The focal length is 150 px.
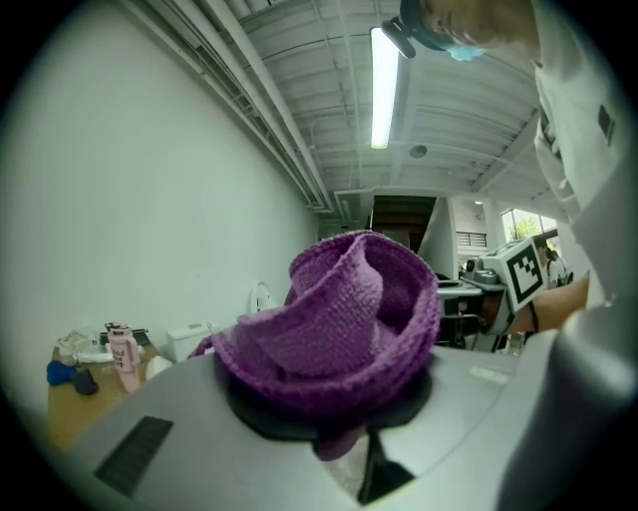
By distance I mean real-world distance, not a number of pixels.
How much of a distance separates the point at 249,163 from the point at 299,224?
5.238ft

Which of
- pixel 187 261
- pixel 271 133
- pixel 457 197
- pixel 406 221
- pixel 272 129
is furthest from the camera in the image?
pixel 406 221

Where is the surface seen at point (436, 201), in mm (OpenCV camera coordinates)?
(2396, -1124, 2582)

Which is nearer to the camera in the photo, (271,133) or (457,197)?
(271,133)

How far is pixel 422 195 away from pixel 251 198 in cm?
284.7

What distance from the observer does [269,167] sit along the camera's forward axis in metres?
1.857

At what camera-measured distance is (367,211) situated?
354.3cm

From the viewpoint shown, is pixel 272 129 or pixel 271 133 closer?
pixel 272 129

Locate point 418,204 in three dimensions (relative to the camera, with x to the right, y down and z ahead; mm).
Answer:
(2091, -1097, 2817)

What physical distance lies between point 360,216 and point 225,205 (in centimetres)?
334.6

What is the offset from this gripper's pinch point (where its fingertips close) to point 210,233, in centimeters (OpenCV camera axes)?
(-96.0, -24.3, 101.1)

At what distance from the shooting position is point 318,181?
2299 millimetres

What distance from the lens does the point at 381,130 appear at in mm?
1233

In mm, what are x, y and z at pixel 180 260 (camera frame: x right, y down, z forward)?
(-1026, 44, 864)

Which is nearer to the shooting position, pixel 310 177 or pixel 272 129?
pixel 272 129

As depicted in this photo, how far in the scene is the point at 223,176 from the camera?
46.29 inches

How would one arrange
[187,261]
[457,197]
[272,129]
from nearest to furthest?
[187,261]
[272,129]
[457,197]

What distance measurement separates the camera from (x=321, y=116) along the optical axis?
1452 mm

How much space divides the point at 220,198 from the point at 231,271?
719mm

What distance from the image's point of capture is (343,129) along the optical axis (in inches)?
63.71

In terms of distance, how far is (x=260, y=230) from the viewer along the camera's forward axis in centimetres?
180.2

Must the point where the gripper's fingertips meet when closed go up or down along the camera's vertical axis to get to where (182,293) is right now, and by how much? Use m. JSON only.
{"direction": "down", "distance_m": 0.238}

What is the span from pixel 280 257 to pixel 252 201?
986 mm

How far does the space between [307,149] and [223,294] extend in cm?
190.8

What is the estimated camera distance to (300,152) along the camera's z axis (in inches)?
70.85

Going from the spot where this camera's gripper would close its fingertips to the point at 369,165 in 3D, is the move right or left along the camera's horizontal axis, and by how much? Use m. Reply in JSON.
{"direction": "right", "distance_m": 0.806}

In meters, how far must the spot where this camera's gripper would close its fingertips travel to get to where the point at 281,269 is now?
2.326
